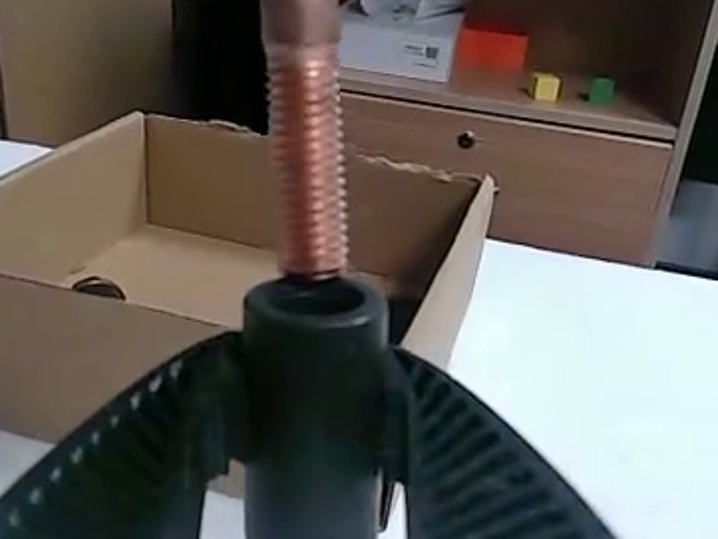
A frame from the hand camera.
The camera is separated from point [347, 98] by 117.5 centimeters.
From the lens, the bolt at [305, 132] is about 12.1 centimeters away.
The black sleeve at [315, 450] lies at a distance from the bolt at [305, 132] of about 4.4 centimeters.
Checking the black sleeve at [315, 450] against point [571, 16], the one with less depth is the black sleeve at [315, 450].
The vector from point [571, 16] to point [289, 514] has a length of 134.3 centimeters.
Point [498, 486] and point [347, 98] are 110.2 centimeters apart.
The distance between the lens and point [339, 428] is 12.6 centimeters.
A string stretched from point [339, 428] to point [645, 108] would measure 115.8 centimeters.
